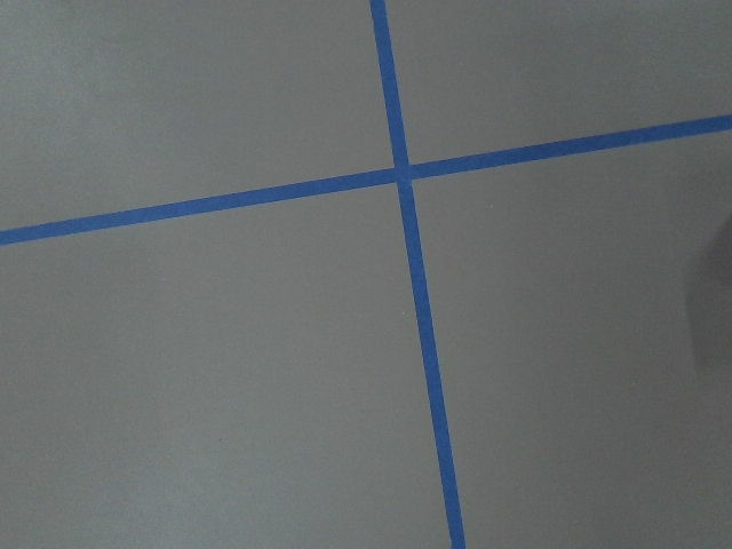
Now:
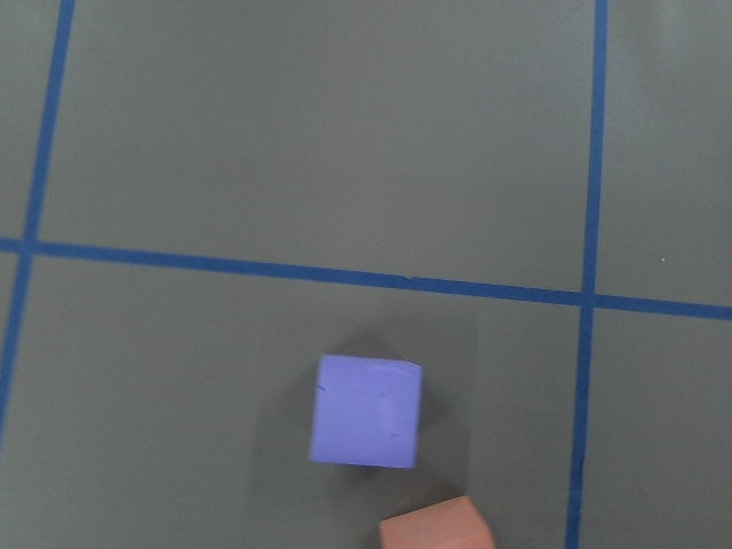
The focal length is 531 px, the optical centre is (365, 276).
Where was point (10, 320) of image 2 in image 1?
[408, 250]
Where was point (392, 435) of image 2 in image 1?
out of view
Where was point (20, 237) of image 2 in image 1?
[392, 165]
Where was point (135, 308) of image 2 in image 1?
[528, 207]
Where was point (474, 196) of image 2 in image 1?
out of view
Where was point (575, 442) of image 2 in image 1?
out of view
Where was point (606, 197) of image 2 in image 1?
out of view
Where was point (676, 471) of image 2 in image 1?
out of view
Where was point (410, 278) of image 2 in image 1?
out of view
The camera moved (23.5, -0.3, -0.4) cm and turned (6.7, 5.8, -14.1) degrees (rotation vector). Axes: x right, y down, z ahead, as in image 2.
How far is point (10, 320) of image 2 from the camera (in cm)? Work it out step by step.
Same point in image 1: (408, 250)
Lens distortion: small
Corrected for the turn = (408, 250) rotated by (-6.7, -5.8, 14.1) degrees = (352, 316)
Disparity in x = 352 − 10 = 342 px
Pixels from centre = 352 − 365 = -13 px
Depth = (focal length × move right − pixels from centre × move ahead) ÷ disparity = (531 × 23.5 − (-13) × (-0.4)) ÷ 342 = (12478.5 − 5.2) ÷ 342 = 12473.3 ÷ 342 = 36.5 cm
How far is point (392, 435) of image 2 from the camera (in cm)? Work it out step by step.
Same point in image 1: out of view, so can't triangulate
Estimated depth ≈ 31.2 cm
